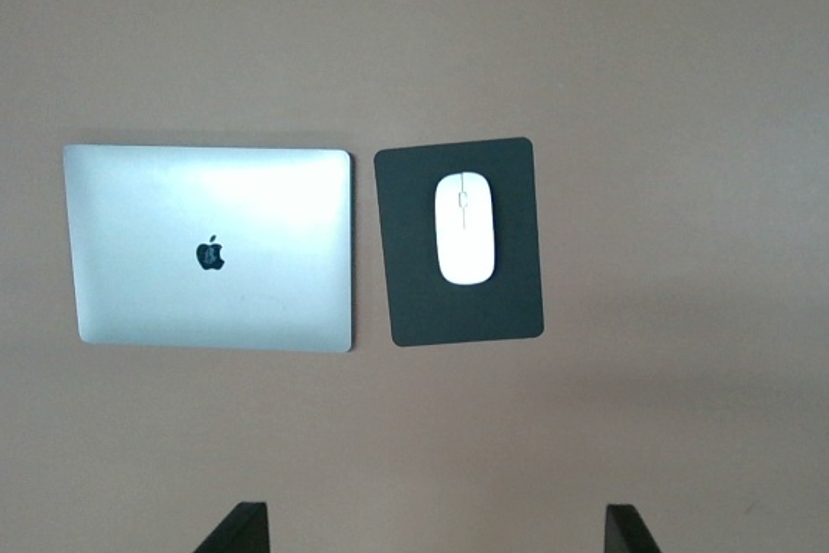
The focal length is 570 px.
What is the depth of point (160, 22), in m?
0.575
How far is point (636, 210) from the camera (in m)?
0.592
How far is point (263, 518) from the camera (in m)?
0.154
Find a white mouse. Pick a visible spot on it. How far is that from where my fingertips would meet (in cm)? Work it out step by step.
Where the fingertips would meet: at (436, 533), depth ≈ 16.4 cm
White mouse: at (462, 193), depth ≈ 58.4 cm
Forward = object depth − fingertip depth = 58.4 − 16.4 = 42.0 cm
Right of the fingertips ≈ 0.0 cm
Down from the fingertips ≈ -18.8 cm
Distance = √(forward² + right² + down²) = √(42.0² + 0.0² + (-18.8)²) = 46.0 cm
